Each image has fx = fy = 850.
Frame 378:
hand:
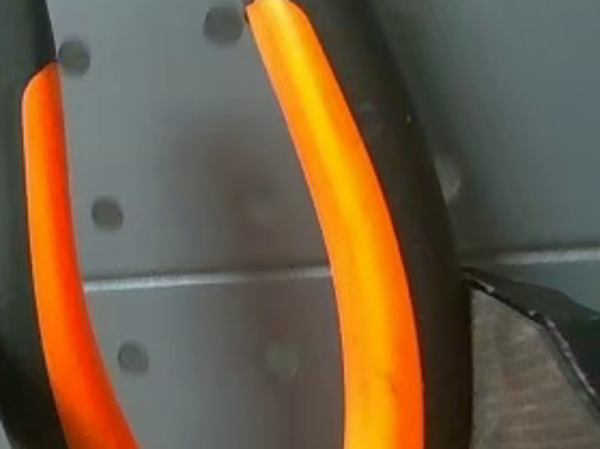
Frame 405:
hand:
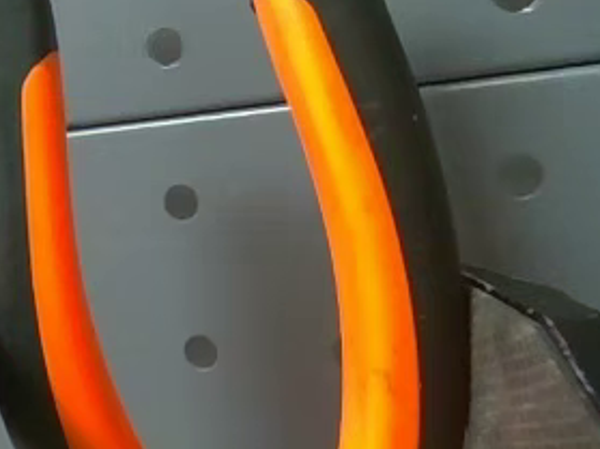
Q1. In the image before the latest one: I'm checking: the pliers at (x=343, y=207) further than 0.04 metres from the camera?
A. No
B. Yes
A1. B. Yes

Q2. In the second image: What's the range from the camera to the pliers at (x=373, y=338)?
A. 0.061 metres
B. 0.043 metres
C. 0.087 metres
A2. C. 0.087 metres

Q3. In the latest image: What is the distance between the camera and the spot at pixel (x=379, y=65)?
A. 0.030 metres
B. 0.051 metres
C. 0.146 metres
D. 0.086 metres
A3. D. 0.086 metres

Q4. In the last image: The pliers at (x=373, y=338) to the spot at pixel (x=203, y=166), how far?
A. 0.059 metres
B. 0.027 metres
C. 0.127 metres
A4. A. 0.059 metres

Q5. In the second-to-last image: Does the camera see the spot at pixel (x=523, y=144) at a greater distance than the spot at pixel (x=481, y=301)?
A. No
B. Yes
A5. B. Yes

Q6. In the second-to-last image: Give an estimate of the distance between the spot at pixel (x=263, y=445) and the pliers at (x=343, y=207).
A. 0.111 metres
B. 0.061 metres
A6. B. 0.061 metres

